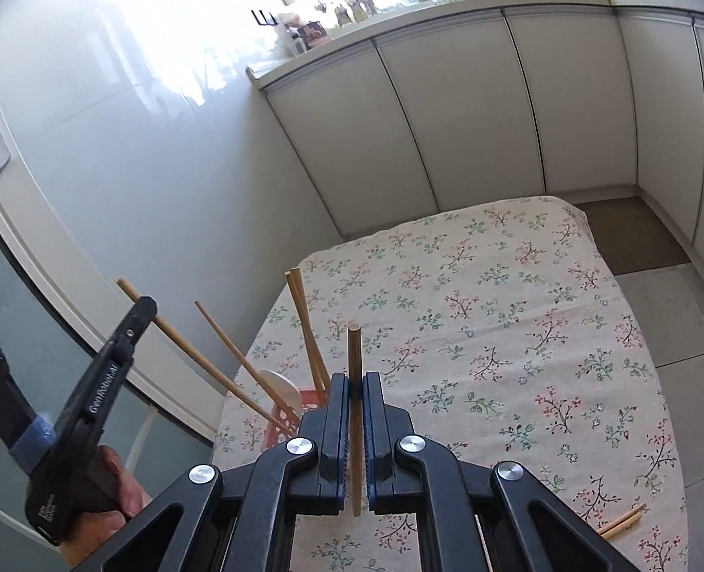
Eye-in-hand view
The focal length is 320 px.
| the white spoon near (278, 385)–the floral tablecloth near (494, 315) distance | 12 in |
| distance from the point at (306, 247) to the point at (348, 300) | 21 in |
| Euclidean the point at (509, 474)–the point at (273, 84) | 45 in |
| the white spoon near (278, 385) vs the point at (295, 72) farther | The point at (295, 72) |
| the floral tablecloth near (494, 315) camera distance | 16 in |
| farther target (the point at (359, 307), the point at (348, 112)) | The point at (348, 112) |
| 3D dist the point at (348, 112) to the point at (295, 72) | 9 in |
